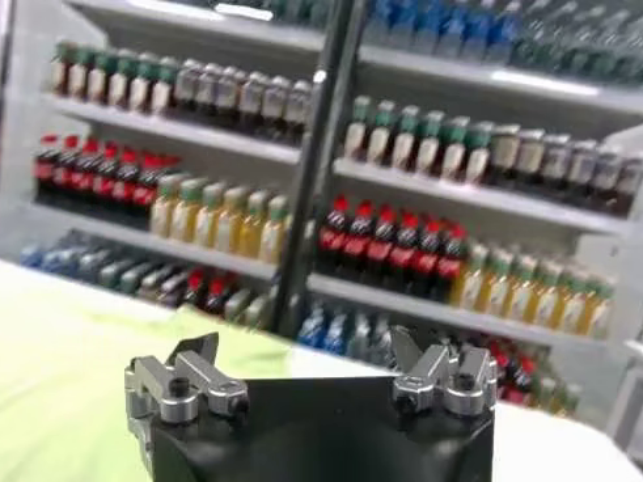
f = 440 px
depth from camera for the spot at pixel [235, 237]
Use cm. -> Roughly 96.0 cm.
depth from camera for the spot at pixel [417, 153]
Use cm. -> Roughly 95.3 cm.
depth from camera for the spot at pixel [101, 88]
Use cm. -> Roughly 97.9 cm.
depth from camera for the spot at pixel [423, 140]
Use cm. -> Roughly 93.4 cm.
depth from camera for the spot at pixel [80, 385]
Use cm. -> Roughly 33.2 cm.
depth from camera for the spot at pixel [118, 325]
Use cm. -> Roughly 42.5 cm.
